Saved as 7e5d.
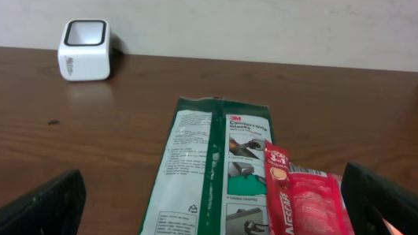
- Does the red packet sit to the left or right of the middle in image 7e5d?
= right
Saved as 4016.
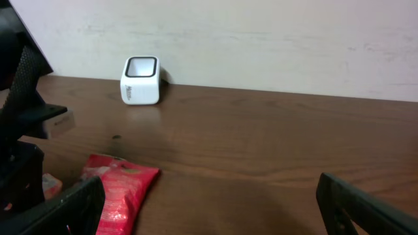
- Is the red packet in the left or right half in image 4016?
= left
